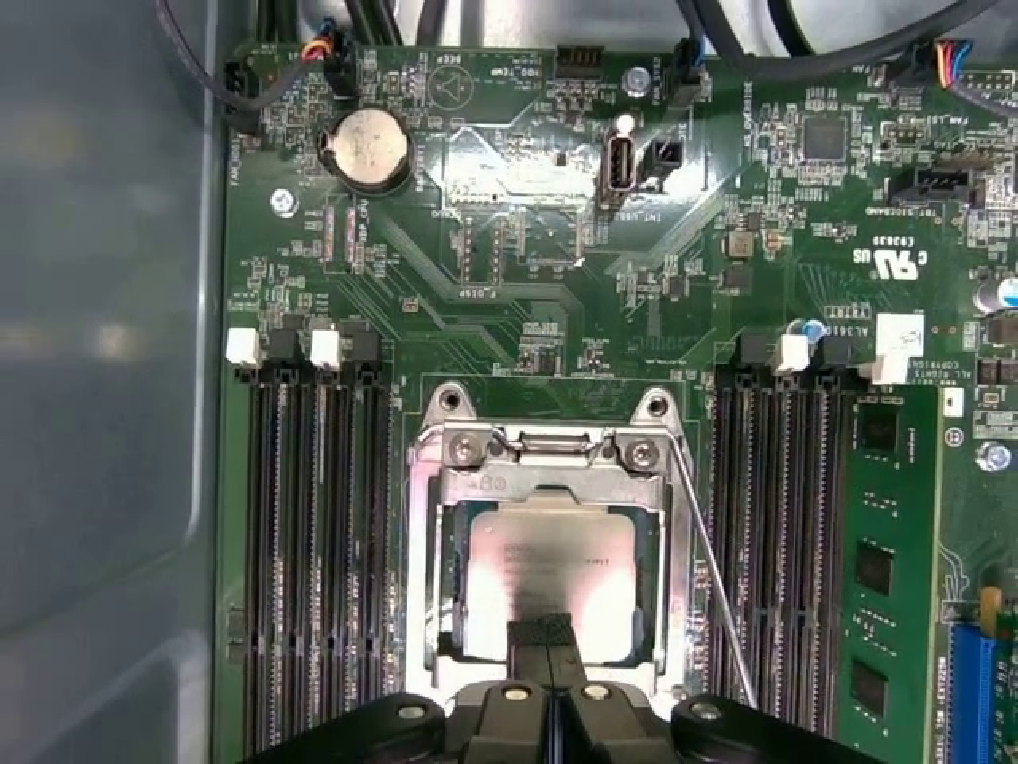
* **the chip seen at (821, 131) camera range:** 17.0 centimeters
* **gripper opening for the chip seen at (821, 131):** 1.1 centimeters
